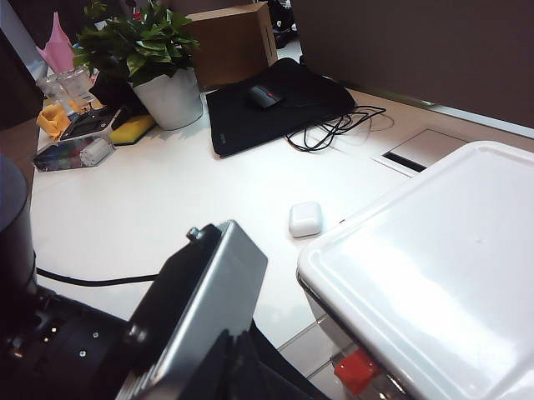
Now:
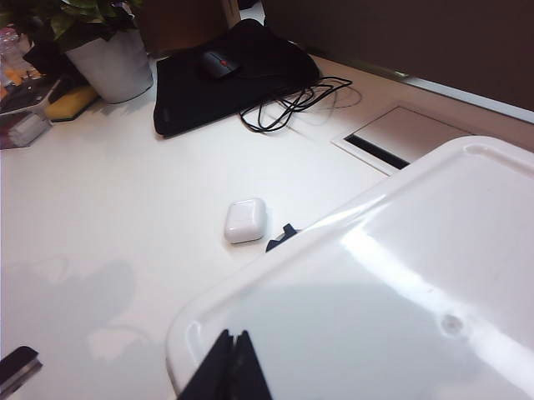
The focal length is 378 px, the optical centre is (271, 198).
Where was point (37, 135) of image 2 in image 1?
[104, 157]
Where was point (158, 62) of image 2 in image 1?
[207, 95]
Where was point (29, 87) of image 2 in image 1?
[93, 116]
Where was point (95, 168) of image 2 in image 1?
[163, 183]
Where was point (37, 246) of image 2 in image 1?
[123, 244]
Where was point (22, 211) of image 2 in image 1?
[102, 217]
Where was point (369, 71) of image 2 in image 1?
[398, 100]
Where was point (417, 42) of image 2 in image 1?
[442, 76]
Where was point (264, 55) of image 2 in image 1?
[304, 88]
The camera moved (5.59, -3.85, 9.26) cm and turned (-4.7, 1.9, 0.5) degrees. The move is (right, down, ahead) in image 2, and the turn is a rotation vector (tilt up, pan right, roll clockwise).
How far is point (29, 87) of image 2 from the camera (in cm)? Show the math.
Match in image 1: (93, 116)
Lens distortion: small
Without the rotation = (93, 116) rotated by (4.7, -1.9, -0.5) degrees = (72, 83)
Shift in x = 72 − 29 = 43 px
Pixels from centre = 72 − 271 = -199 px
Depth = (focal length × move right − pixels from centre × move ahead) ÷ shift = (378 × 5.59 − (-199) × 9.26) ÷ 43 = (2113.02 − (-1842.74)) ÷ 43 = 3955.76 ÷ 43 = 92.0 cm
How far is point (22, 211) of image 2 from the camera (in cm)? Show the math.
Match in image 1: (102, 217)
Lens distortion: small
Without the rotation = (102, 217) rotated by (4.7, -1.9, -0.5) degrees = (87, 188)
Shift in x = 87 − 22 = 65 px
Pixels from centre = 87 − 271 = -184 px
Depth = (focal length × move right − pixels from centre × move ahead) ÷ shift = (378 × 5.59 − (-184) × 9.26) ÷ 65 = (2113.02 − (-1703.84)) ÷ 65 = 3816.86 ÷ 65 = 58.7 cm
